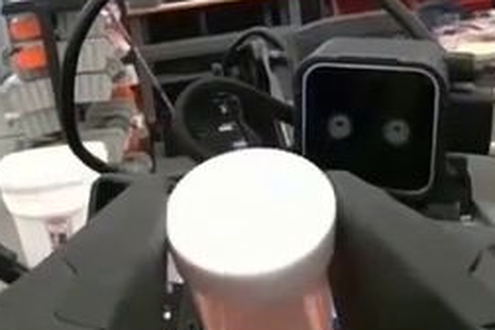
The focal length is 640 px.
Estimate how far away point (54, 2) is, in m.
2.636
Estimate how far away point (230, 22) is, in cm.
459.8
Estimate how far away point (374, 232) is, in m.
0.081
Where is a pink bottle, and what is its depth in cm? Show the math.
Pixel: (252, 205)
Opposite edges: (193, 293), (329, 293)
Span in the image = 329 - 193 = 136 px
Physical span ≈ 2.0 cm
Distance from the camera = focal length · physical span / span in the image = 640 · 2.0 / 136 = 9.4 cm
